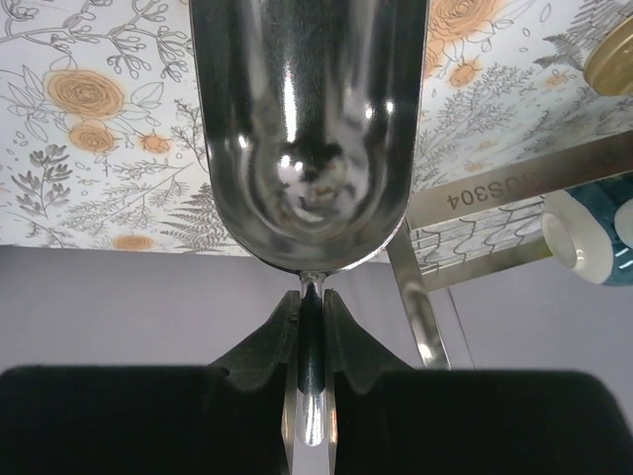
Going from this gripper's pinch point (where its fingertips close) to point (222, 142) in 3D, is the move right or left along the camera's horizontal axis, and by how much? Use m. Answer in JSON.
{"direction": "left", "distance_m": 0.025}

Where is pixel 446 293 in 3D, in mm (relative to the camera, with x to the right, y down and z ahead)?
(262, 104, 785)

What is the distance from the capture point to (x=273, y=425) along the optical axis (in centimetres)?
5.5

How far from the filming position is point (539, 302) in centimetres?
65.5

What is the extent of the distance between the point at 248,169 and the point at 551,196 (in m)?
0.321

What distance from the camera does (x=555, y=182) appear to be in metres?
0.277

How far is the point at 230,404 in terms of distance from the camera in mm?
35

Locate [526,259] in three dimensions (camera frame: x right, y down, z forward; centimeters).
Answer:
(28.6, 2.4, 52.5)

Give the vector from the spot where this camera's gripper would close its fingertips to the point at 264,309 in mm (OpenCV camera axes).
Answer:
(-72, 76, 398)

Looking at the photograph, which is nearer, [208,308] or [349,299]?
[208,308]

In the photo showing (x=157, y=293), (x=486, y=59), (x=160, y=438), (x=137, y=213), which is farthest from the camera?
(x=157, y=293)

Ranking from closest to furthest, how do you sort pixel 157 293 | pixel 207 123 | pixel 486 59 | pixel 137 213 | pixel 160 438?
pixel 160 438, pixel 207 123, pixel 486 59, pixel 137 213, pixel 157 293

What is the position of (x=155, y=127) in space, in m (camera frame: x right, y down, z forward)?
(-0.108, -0.077, 0.260)

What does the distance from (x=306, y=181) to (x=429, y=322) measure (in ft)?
0.670

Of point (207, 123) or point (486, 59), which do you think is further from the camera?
point (486, 59)

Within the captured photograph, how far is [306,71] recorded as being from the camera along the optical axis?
0.097m

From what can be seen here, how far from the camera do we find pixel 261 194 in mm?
112

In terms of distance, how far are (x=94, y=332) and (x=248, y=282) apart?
19.9cm

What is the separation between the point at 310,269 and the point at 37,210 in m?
0.314

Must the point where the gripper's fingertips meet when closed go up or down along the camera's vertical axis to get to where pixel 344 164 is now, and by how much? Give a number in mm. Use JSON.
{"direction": "up", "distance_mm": 41}

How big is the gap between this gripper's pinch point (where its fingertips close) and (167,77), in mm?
161

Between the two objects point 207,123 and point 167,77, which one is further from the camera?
point 167,77

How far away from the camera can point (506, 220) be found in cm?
41.3

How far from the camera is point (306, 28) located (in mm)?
91

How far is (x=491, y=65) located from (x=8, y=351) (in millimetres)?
496

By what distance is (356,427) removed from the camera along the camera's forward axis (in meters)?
0.048

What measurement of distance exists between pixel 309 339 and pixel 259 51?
0.251ft
